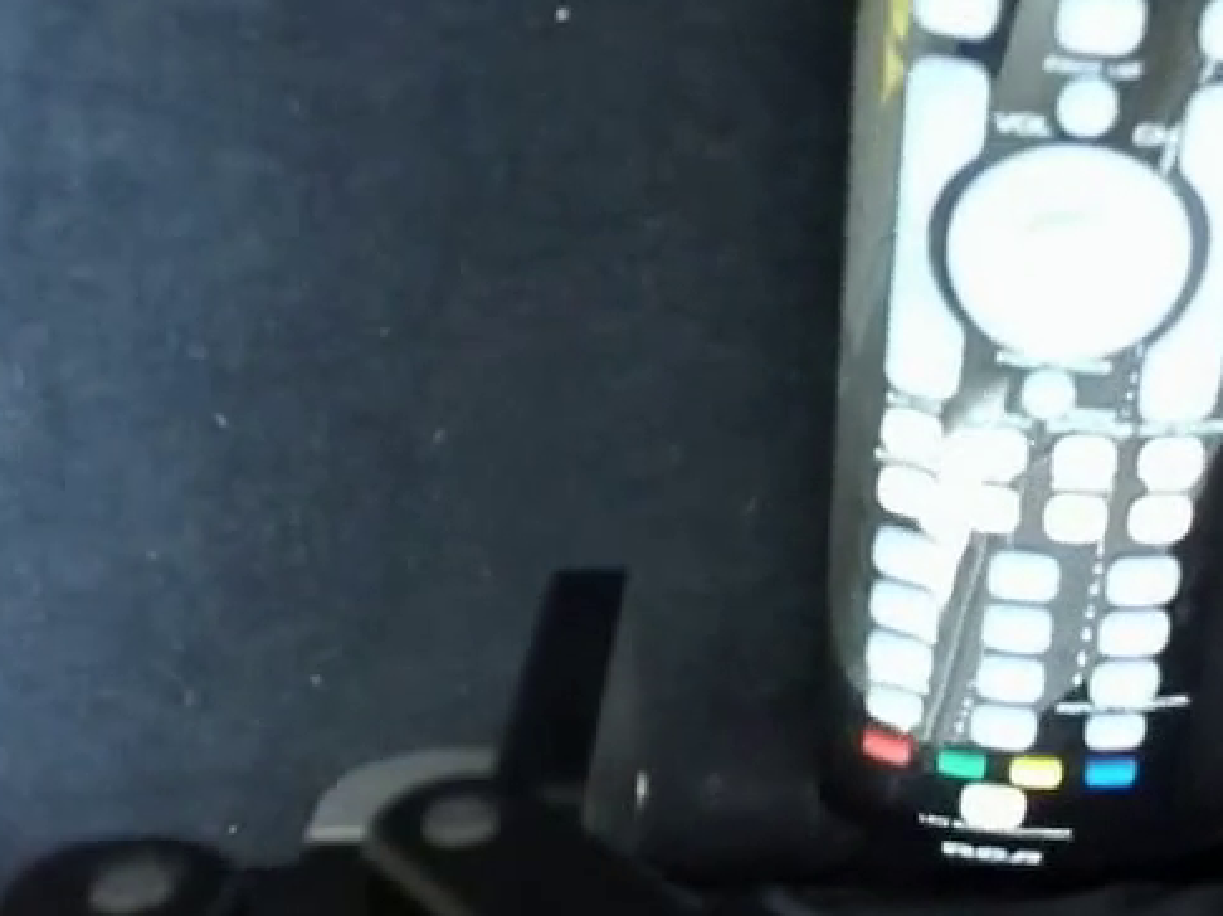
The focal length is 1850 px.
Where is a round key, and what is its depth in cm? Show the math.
Position in the image: (1068, 255)
Edge pixels: (942, 254), (1191, 254)
Size in the image = 1191 − 942 = 249 px
Actual size ≈ 2.6 cm
Distance from the camera = focal length × actual size / size in the image = 1850 × 2.6 / 249 = 19.3 cm
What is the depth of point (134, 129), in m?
0.204
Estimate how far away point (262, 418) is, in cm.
22.2
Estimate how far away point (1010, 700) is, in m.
0.233
